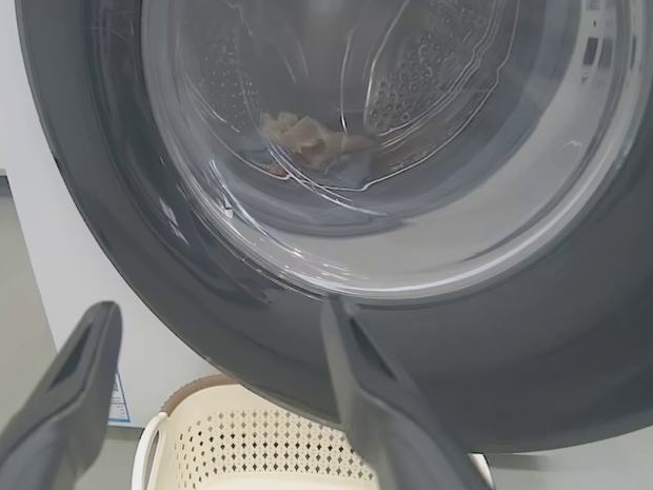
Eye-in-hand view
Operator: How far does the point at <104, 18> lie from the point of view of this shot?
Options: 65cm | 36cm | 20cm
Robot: 36cm
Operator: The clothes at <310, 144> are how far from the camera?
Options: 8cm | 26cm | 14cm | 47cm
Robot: 47cm
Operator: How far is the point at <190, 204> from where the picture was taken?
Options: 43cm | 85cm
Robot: 43cm
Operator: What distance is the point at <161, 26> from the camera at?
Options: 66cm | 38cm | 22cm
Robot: 38cm
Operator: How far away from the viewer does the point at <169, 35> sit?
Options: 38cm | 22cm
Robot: 38cm
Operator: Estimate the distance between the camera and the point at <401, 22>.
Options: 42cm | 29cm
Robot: 42cm
